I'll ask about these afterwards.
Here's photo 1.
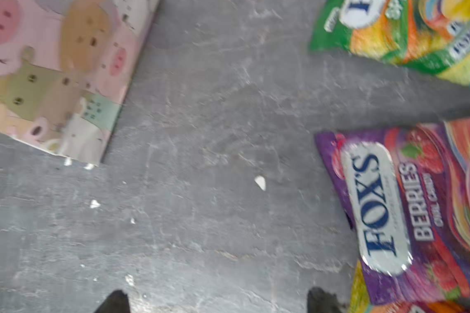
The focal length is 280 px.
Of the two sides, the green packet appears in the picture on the right.
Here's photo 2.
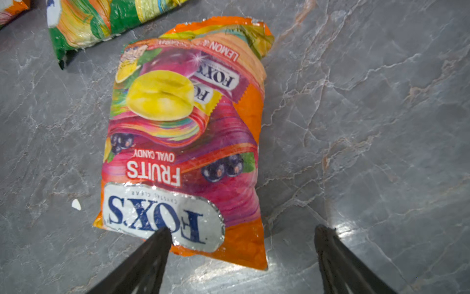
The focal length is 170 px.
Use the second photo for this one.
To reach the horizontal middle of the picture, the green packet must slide right.
